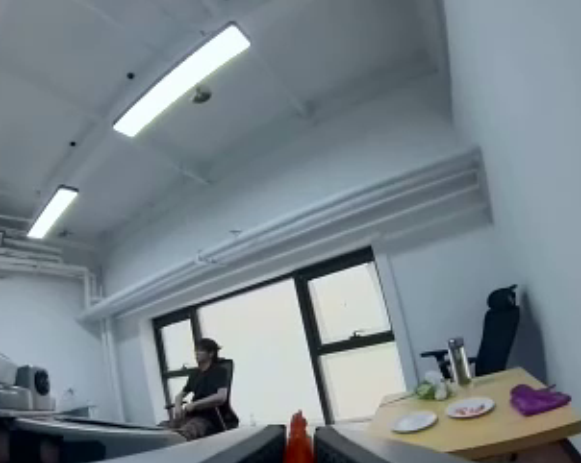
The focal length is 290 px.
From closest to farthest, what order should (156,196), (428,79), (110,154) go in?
1. (428,79)
2. (110,154)
3. (156,196)

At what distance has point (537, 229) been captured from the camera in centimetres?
123.5

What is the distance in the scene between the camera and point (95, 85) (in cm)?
228.5

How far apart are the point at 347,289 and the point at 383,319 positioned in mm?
494

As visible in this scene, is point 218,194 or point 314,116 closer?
point 314,116

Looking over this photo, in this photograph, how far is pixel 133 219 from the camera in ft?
13.71

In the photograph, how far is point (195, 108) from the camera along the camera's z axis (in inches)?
110.10

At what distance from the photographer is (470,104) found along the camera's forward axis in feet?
5.59

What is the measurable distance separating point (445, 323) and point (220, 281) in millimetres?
2474

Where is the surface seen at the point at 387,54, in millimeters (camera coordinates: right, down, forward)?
(891, -1714, 2578)

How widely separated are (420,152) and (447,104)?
1.786 ft

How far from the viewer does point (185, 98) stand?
8.753 ft

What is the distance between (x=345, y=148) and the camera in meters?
2.77

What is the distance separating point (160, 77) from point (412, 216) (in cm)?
221.8

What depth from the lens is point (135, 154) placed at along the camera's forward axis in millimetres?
3087

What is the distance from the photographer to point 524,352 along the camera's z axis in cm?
166.9

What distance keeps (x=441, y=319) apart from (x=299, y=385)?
171.1 cm

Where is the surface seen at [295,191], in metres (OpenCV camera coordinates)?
(0.046, -0.402, 2.910)

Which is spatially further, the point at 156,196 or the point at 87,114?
the point at 156,196

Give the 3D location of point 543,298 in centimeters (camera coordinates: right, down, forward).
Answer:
(147.0, 32.7, 132.4)

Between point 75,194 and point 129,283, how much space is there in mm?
1814

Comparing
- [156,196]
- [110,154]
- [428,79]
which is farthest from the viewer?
[156,196]
